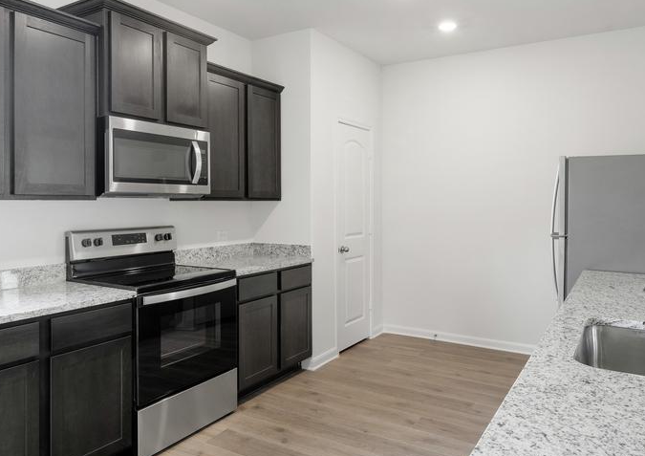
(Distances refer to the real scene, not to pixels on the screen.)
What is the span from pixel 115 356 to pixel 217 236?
153 cm

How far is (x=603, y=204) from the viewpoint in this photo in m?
3.17

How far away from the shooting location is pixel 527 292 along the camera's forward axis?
431cm

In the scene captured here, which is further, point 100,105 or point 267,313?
point 267,313

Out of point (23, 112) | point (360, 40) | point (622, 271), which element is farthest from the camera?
point (360, 40)

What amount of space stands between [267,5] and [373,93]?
1.68 meters

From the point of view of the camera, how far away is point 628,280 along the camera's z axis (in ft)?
8.98

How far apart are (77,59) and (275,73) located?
1.79 m

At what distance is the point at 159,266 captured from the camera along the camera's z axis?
3.39 meters

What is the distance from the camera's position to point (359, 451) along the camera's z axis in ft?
9.09

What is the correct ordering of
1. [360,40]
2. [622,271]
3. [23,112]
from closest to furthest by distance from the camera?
[23,112] < [622,271] < [360,40]

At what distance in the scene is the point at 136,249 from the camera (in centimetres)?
324

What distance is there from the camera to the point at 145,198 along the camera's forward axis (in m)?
3.31

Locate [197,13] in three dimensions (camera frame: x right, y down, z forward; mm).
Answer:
(-914, -1571, 3628)

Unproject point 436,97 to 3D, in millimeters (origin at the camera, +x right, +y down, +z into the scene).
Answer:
(1090, -1246, 4668)

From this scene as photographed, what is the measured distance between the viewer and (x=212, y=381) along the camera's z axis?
121 inches

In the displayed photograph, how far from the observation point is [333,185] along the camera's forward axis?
14.0 ft

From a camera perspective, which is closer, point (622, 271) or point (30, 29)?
point (30, 29)

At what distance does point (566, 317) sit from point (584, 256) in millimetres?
1634

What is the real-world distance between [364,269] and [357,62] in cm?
194

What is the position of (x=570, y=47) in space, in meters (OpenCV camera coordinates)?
(2.09, -1.52, 4.01)

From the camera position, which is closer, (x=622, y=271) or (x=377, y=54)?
(x=622, y=271)

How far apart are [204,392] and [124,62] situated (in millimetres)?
1927
